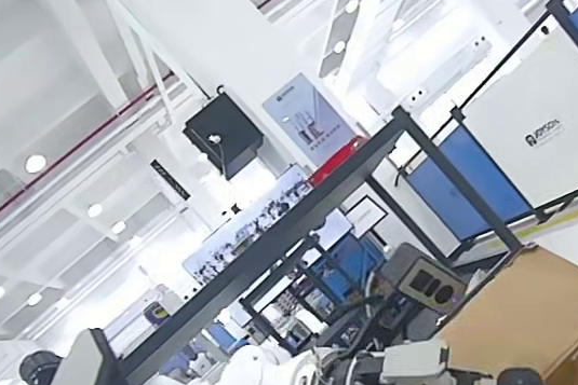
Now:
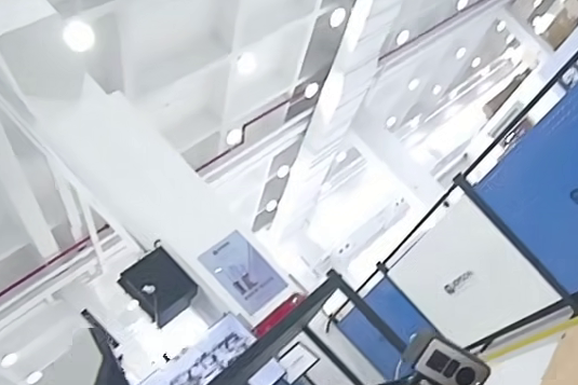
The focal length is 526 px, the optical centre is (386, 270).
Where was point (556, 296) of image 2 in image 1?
out of view
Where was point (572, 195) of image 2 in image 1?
out of view
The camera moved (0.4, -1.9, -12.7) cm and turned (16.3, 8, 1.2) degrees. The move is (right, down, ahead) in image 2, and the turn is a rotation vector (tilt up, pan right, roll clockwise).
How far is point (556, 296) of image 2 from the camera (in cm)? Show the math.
Match in image 1: out of view, so can't triangulate
Depth by eye ≈ 318.8 cm
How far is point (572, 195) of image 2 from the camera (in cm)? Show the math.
Match in image 1: out of view, so can't triangulate
Depth by eye ≈ 285.4 cm
